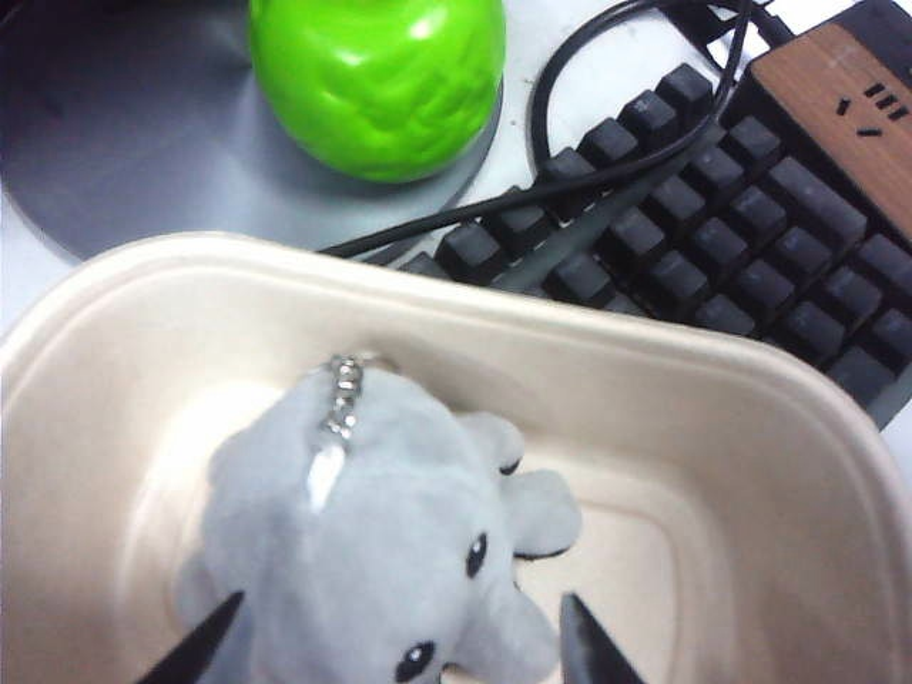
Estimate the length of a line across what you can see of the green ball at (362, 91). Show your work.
Physical size ≈ 7.2 cm
Edge pixels: (262, 91), (496, 91)
Size in pixels = 496 − 262 = 234 px
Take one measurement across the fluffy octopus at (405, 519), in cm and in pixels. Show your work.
Physical size ≈ 8.4 cm
Edge pixels: (201, 519), (580, 519)
Size in pixels = 580 − 201 = 379 px
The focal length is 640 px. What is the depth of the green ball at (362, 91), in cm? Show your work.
Depth = focal length × physical size / size in pixels = 640 × 7.2 / 234 = 19.7 cm
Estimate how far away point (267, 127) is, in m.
0.249
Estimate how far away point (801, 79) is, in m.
0.244
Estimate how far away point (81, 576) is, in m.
0.145
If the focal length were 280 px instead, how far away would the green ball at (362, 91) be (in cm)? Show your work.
Depth = focal length × physical size / size in pixels = 280 × 7.2 / 234 = 8.6 cm
